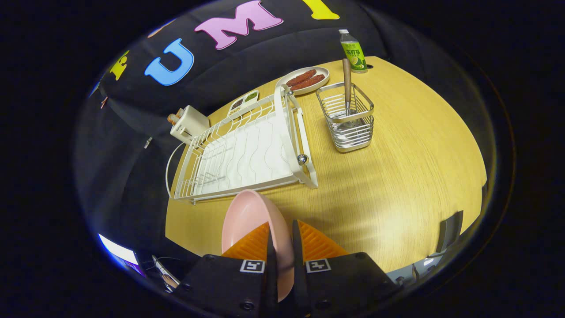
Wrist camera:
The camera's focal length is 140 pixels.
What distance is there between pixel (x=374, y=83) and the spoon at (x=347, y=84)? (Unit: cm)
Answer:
21.0
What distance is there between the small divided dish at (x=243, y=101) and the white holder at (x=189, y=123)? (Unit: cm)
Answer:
25.6
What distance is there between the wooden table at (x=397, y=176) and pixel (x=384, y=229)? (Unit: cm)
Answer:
9.4
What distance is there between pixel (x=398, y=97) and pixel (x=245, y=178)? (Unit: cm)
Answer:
45.0
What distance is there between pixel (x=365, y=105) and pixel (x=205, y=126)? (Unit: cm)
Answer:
61.4
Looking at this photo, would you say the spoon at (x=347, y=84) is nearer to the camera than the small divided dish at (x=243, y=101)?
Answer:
yep
